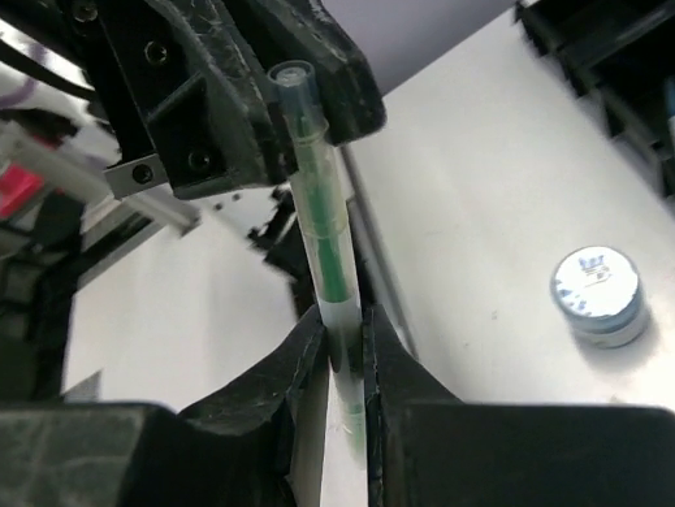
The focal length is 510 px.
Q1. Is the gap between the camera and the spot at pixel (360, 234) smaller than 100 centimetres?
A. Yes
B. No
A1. A

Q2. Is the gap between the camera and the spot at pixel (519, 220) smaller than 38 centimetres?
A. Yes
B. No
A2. B

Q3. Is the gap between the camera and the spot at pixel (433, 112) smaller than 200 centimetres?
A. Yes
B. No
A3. A

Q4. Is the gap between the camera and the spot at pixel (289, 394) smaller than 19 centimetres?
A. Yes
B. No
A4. A

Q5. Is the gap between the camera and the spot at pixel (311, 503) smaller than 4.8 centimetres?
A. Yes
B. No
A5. B

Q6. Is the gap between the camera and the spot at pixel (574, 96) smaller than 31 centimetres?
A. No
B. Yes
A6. A

